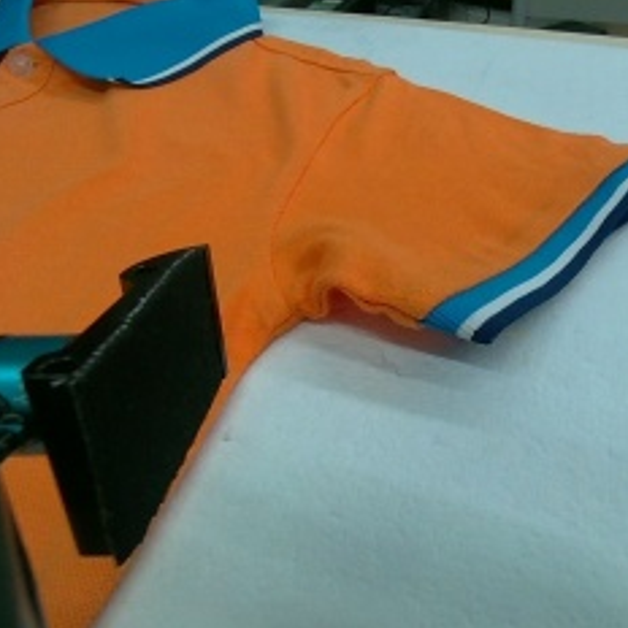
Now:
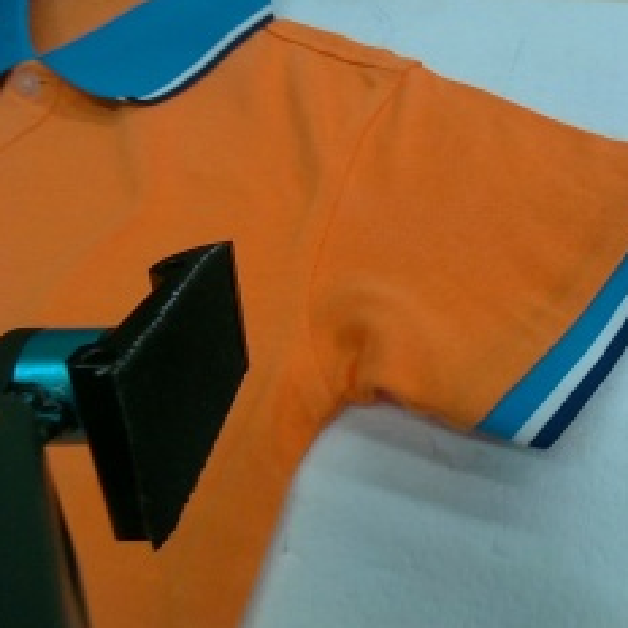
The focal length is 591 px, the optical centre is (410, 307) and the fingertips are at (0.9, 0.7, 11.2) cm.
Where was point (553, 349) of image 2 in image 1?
[501, 273]
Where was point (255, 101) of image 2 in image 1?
[238, 92]
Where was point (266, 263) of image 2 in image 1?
[235, 209]
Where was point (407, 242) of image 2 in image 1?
[371, 198]
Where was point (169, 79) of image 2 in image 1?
[159, 70]
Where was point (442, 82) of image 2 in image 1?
[412, 86]
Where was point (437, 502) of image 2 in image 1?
[383, 401]
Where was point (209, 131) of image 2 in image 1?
[192, 111]
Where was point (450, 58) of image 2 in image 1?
[422, 70]
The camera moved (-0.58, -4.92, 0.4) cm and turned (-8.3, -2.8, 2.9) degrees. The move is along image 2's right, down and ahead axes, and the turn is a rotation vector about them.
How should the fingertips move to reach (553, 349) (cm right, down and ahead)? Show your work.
Same point in image 1: (501, 273)
Lens distortion: small
Without the rotation = (501, 273) rotated by (8.3, 2.8, -2.9) degrees = (529, 180)
Disparity in y = 180 - 349 = -169 px
Pixels from centre = 180 - 307 = -127 px
Depth = (focal length * move down - pixels from centre * move ahead) / disparity = (591 * (-4.92) - (-127) * 0.4) / (-169) = (-2907.72 - (-50.8)) / (-169) = -2856.92 / (-169) = 16.9 cm
Right of the camera = (x - centre x) * depth / focal length = (553 - 410) * 16.9 / 591 = 4.1 cm
Down from the camera = (y - centre y) * depth / focal length = (349 - 307) * 16.9 / 591 = 1.2 cm
Offset = (right, down, depth) - fingertips = (4.1, 1.2, 16.9) - (0.9, 0.7, 11.2) = (3.2, 0.5, 5.7) cm
Is that point where the fingertips would close? no
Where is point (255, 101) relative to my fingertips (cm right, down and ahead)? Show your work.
Same point in image 1: (238, 92)
Lens distortion: small
Without the rotation = (238, 92) rotated by (8.3, 2.8, -2.9) degrees = (245, 2)
Disparity in y = 2 - 101 = -99 px
Pixels from centre = 2 - 307 = -305 px
Depth = (focal length * move down - pixels from centre * move ahead) / disparity = (591 * (-4.92) - (-305) * 0.4) / (-99) = (-2907.72 - (-122)) / (-99) = -2785.72 / (-99) = 28.1 cm
Right of the camera = (x - centre x) * depth / focal length = (255 - 410) * 28.1 / 591 = -7.4 cm
Down from the camera = (y - centre y) * depth / focal length = (101 - 307) * 28.1 / 591 = -9.8 cm
Offset = (right, down, depth) - fingertips = (-7.4, -9.8, 28.1) - (0.9, 0.7, 11.2) = (-8.3, -10.5, 16.9) cm
Is that point where the fingertips would close? no
